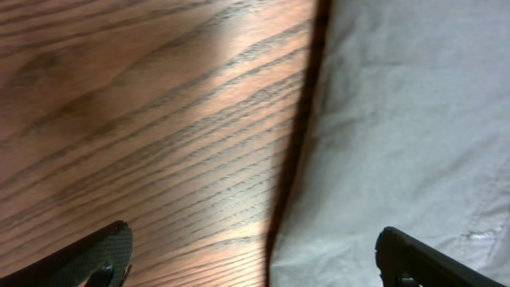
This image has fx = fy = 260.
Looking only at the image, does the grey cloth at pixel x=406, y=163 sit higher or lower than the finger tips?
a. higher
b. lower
a
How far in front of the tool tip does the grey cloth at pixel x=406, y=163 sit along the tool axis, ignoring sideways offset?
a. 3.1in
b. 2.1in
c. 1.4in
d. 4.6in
a
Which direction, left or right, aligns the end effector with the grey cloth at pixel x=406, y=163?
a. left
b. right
b
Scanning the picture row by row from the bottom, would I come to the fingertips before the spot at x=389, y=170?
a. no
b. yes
b
